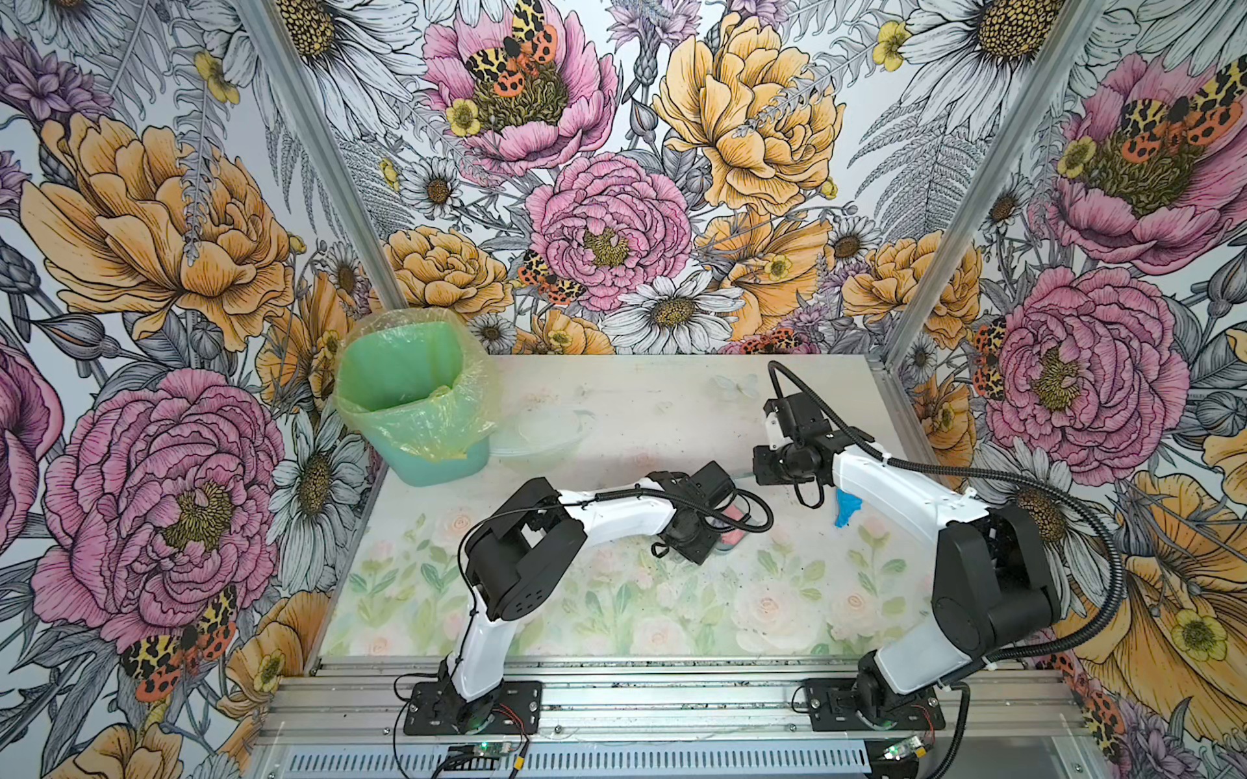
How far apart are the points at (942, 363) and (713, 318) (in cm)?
51.4
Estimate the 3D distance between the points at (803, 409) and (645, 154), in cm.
54.1
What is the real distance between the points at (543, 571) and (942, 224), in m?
1.03
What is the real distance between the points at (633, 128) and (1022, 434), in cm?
86.9
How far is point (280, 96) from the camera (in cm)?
77.0
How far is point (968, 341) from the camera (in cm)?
100.4
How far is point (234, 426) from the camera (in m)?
0.68
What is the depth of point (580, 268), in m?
1.07
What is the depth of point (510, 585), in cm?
49.4
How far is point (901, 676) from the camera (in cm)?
62.7
